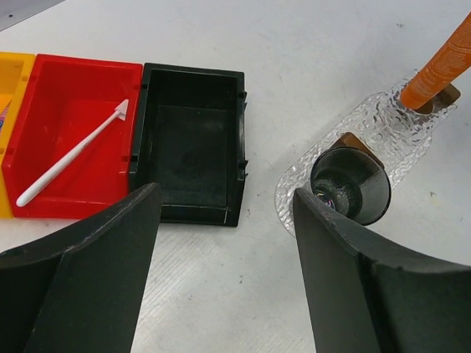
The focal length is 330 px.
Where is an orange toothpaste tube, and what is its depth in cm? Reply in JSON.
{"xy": [460, 52], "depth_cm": 29.9}
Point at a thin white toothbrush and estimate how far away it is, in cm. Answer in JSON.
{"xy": [63, 161], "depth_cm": 36.1}
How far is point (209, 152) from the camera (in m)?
0.435
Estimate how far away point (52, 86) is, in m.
0.391
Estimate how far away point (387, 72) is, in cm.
53.6
